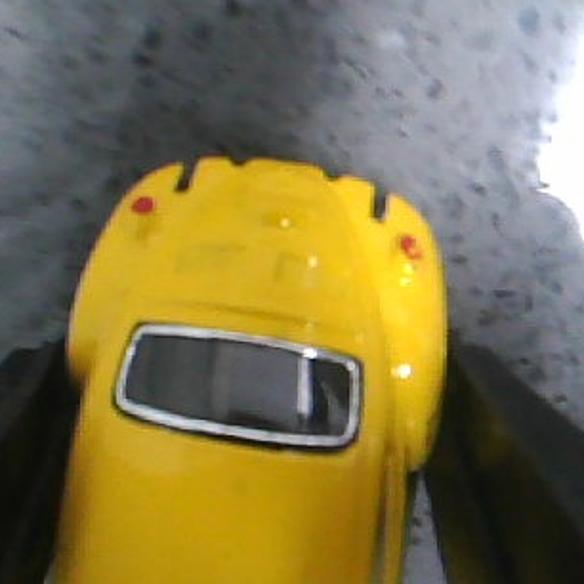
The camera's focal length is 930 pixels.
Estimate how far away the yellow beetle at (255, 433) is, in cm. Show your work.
Real span ≈ 4.0 cm
Endpoints: (80, 419), (428, 447)
Span in pixels = √((428 − 80)² + (447 − 419)²) = 349 px
Depth = focal length × real span ÷ span in pixels = 930 × 4.0 ÷ 349 = 10.7 cm
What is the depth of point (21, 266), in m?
0.142
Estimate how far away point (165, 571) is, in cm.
9.4
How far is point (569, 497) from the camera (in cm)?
8.1
